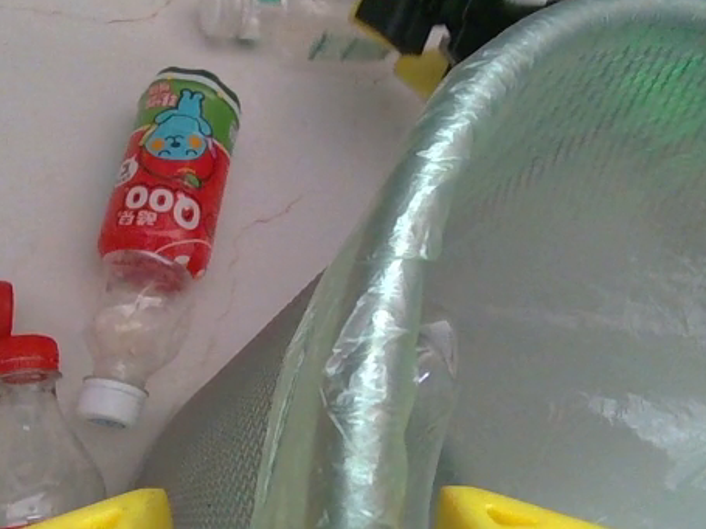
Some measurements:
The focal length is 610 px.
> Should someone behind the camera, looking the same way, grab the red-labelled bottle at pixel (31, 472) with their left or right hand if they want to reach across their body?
right
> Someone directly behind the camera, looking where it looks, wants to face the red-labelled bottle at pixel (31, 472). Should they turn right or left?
left
